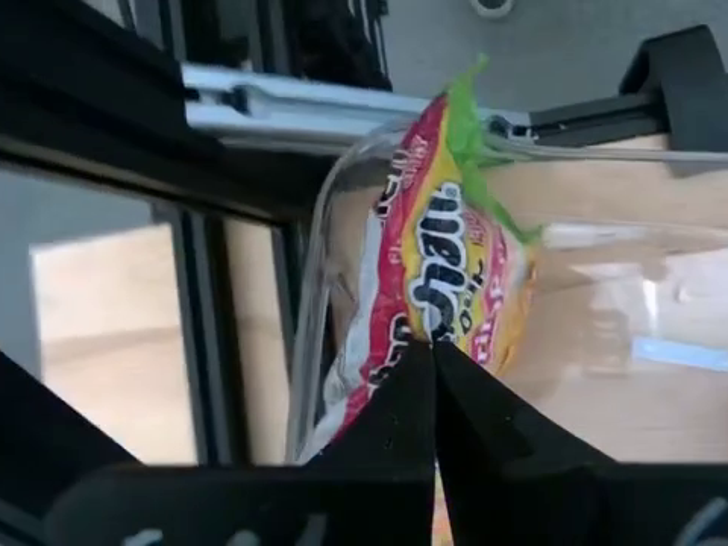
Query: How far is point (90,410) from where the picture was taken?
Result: Roughly 29.3 centimetres
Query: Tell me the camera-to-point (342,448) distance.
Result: Roughly 6.1 centimetres
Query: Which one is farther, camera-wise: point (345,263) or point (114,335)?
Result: Point (114,335)
